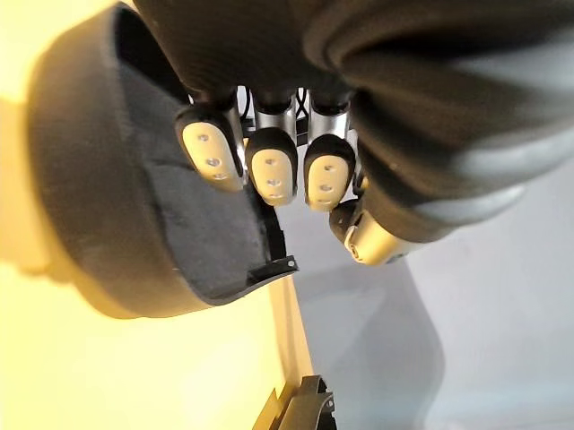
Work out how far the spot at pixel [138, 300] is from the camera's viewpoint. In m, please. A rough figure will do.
0.12 m
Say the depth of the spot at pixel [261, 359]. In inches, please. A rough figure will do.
10 in
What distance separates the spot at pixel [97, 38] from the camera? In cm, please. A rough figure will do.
11 cm
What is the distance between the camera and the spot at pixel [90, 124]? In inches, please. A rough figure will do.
4 in
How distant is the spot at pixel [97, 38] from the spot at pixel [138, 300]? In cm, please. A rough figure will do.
11 cm
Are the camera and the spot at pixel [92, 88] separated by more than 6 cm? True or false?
True
